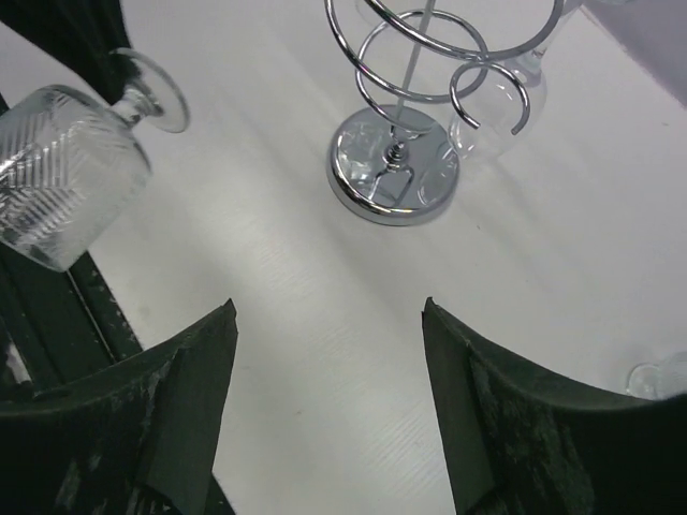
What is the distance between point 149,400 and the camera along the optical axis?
0.272ft

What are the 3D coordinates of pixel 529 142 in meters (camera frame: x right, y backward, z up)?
(0.219, -0.500, 0.140)

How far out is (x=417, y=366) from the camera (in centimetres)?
40.2

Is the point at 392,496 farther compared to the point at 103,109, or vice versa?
the point at 392,496

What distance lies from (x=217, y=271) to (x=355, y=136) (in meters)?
0.205

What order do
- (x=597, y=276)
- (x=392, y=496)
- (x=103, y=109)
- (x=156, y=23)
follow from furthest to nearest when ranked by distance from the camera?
(x=156, y=23)
(x=597, y=276)
(x=392, y=496)
(x=103, y=109)

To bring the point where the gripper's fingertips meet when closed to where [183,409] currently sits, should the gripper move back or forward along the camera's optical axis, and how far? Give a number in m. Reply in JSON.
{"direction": "back", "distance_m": 0.050}

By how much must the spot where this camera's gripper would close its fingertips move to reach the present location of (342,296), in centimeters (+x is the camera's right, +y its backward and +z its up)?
(0.3, -26.9, -1.7)

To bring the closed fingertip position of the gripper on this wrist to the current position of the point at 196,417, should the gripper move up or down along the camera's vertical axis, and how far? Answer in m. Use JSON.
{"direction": "down", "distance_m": 0.021}

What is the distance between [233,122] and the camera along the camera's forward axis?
0.472 meters

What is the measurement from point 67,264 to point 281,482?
257 mm

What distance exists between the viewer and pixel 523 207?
0.469 meters

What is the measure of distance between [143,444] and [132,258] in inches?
14.78

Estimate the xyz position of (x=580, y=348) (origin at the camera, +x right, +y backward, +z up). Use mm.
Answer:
(236, -422, -89)

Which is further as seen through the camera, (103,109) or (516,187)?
(516,187)

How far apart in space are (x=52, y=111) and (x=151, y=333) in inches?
9.62

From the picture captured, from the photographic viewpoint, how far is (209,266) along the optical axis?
41.6cm

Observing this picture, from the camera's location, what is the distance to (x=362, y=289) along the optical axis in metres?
0.422

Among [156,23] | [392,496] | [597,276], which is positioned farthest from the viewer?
[156,23]

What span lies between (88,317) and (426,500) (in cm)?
35.0

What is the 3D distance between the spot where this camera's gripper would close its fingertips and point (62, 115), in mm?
158

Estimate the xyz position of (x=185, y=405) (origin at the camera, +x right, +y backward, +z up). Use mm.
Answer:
(-39, -100, -35)

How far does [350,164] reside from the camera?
0.446 meters

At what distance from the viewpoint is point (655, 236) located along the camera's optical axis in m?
0.472

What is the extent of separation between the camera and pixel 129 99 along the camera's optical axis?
23.7 centimetres

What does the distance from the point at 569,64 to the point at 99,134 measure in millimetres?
573
